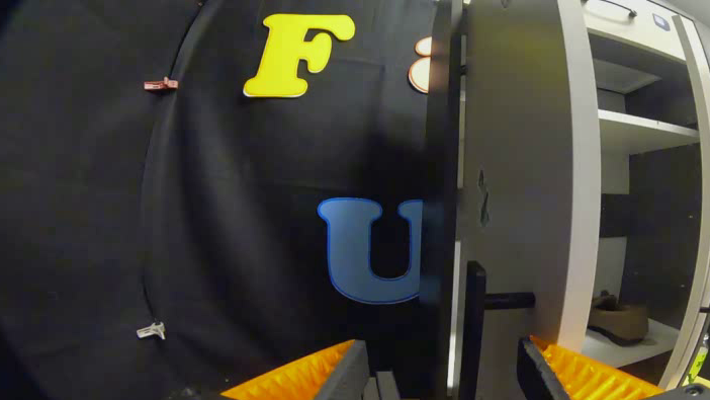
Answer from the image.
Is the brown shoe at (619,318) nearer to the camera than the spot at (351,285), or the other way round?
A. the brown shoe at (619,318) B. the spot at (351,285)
A
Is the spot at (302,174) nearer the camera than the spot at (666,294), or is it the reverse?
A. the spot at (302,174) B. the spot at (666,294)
B
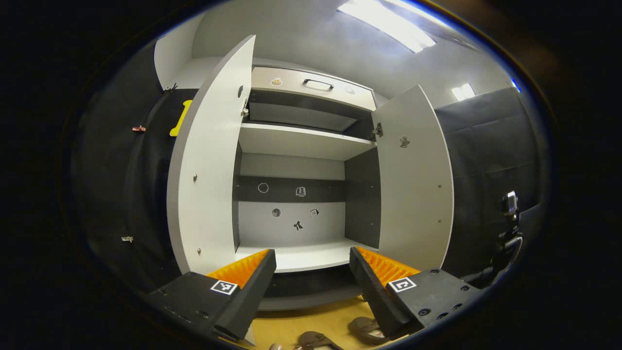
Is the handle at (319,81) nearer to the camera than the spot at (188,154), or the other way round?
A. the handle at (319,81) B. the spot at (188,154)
B
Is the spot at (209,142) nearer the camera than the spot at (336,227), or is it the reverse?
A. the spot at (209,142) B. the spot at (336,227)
A
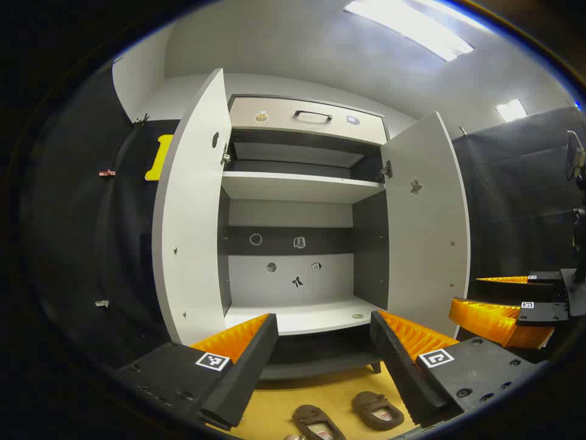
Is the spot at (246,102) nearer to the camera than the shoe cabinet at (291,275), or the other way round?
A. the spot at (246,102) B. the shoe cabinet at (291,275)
A
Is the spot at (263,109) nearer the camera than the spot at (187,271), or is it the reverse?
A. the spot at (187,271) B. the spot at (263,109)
A
